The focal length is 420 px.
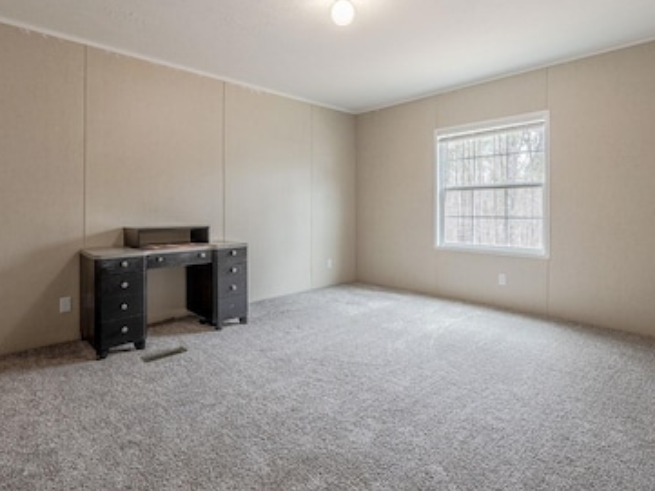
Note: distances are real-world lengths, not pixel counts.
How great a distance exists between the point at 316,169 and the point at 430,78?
1802 mm

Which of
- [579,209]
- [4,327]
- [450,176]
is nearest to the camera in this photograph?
[4,327]

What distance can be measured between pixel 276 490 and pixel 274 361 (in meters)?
1.38

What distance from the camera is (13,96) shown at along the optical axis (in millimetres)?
3136

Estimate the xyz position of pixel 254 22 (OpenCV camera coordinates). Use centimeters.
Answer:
(-53, -167, 302)

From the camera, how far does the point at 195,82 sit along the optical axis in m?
4.15

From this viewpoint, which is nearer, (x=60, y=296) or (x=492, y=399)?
(x=492, y=399)

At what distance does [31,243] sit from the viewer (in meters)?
3.33

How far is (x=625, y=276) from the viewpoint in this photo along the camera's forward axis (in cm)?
363

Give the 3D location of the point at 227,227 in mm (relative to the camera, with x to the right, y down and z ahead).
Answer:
(-1060, -223, 4570)

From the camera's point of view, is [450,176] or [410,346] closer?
[410,346]

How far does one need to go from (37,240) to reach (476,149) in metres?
4.29

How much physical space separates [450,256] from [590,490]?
3.36 metres

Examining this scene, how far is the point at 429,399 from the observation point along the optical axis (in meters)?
2.52

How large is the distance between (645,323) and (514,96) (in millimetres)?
2373

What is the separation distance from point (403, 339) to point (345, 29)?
2.52 m

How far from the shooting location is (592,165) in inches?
147

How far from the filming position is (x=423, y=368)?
2.96 metres

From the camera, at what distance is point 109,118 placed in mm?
3620

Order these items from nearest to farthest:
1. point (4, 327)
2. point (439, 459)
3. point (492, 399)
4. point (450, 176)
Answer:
point (439, 459) → point (492, 399) → point (4, 327) → point (450, 176)

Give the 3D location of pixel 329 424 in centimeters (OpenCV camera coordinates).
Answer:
(1, 89, 224)

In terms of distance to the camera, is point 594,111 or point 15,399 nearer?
point 15,399

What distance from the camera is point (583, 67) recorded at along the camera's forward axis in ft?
12.1
